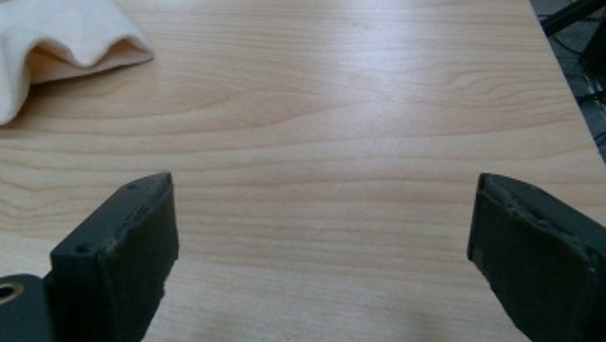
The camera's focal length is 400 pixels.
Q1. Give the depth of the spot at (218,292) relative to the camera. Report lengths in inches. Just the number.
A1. 4.8

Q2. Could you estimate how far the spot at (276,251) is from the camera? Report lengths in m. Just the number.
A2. 0.130

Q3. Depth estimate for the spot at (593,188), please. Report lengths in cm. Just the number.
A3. 14.7

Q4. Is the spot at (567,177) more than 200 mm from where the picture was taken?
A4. no

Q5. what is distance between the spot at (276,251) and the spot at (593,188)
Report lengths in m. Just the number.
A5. 0.116

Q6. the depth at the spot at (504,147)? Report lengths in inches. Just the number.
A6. 6.3

